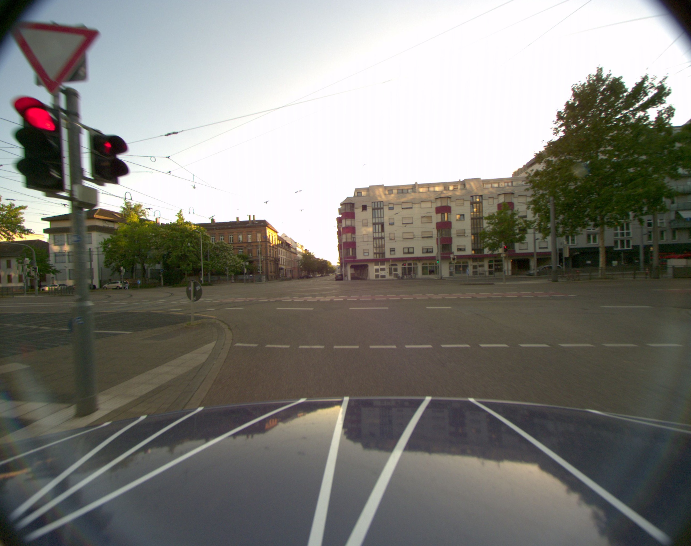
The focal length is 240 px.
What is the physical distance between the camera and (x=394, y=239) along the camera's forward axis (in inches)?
1767

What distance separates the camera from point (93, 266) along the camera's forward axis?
5147 cm

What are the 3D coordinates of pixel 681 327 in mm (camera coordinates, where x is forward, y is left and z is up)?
(6169, -8513, -1315)

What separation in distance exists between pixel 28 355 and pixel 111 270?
218ft

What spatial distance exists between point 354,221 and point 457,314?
3863 cm

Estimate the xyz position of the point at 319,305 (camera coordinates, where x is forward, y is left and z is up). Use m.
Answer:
(12.04, 1.37, -1.45)

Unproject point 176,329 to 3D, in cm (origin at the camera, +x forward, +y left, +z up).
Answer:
(708, 497, -157)

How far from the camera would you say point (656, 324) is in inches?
261

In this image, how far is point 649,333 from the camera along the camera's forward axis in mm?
5732

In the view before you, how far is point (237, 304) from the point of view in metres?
13.0

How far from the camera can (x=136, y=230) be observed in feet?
148

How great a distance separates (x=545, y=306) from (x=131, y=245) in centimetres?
5750

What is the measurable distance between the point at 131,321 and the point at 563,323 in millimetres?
14342

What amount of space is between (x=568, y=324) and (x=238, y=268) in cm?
5565

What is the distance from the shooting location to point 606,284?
16.9 metres

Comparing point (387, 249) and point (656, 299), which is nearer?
point (656, 299)

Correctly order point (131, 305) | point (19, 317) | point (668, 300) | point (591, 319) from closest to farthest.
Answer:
point (591, 319)
point (668, 300)
point (19, 317)
point (131, 305)

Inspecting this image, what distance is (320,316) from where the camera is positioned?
8.95 metres

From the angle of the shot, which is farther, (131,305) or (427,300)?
(131,305)

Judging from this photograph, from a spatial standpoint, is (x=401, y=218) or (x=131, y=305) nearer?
(x=131, y=305)

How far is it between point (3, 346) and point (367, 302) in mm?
11590

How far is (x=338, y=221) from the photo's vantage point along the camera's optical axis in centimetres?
4956

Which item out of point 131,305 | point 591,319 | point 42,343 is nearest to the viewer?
point 42,343
